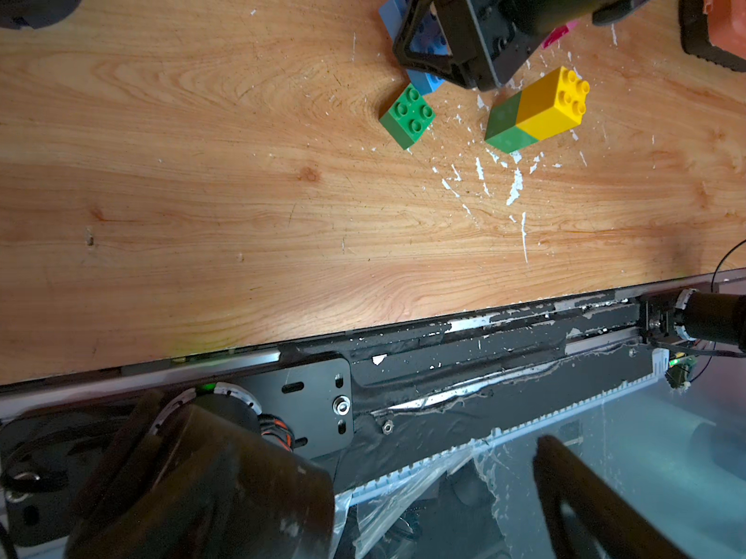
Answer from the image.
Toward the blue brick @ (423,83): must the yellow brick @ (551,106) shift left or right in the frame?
Left
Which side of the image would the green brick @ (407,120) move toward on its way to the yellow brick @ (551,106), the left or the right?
Right
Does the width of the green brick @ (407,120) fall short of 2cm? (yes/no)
No
